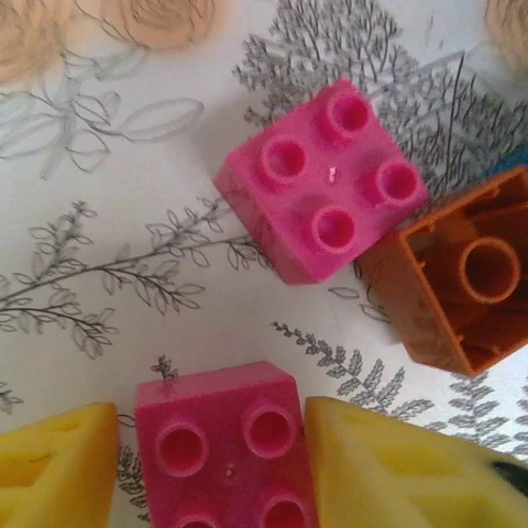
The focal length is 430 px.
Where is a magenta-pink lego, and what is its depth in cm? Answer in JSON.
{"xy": [227, 451], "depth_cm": 7.8}
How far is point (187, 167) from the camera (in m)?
0.10
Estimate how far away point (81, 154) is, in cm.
10.0
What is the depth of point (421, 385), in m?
0.10
